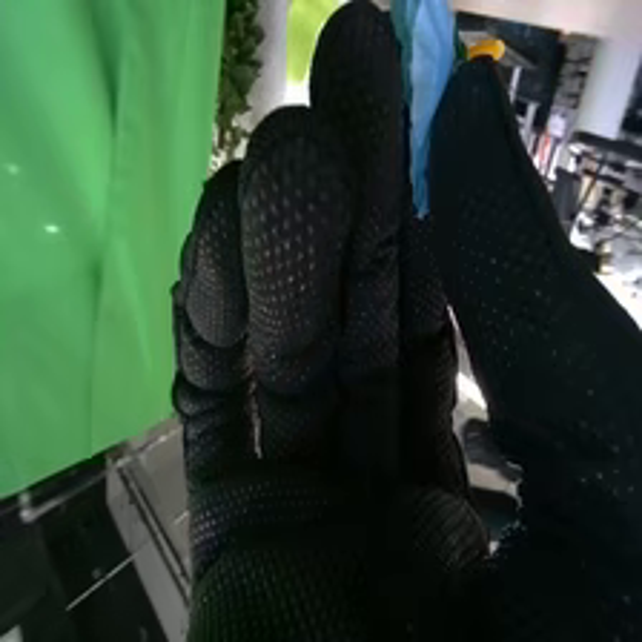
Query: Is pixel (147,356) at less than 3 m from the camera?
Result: yes
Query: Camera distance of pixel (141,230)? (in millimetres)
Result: 1173
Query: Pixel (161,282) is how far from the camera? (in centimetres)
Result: 127.0
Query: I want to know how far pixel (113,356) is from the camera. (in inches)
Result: 47.4
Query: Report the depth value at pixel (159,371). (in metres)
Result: 1.352
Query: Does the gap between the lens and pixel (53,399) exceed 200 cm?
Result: no
